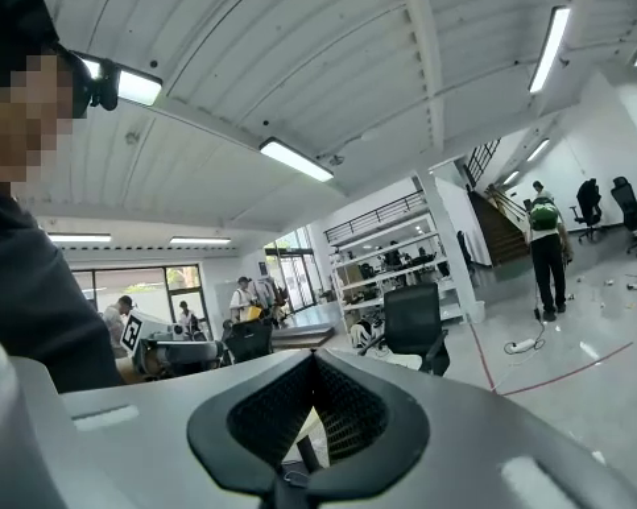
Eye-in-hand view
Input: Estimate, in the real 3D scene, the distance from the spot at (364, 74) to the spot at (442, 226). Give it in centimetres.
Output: 246.3 centimetres.
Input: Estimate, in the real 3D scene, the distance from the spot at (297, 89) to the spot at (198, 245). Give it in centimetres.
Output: 450.1 centimetres.
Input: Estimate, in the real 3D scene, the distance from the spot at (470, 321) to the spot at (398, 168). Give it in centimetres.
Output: 282.1 centimetres.
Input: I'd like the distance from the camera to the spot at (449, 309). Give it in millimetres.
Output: 2990 millimetres.
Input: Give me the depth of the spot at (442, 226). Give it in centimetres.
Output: 291.7 centimetres.
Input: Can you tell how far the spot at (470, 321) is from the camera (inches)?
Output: 97.5 inches.
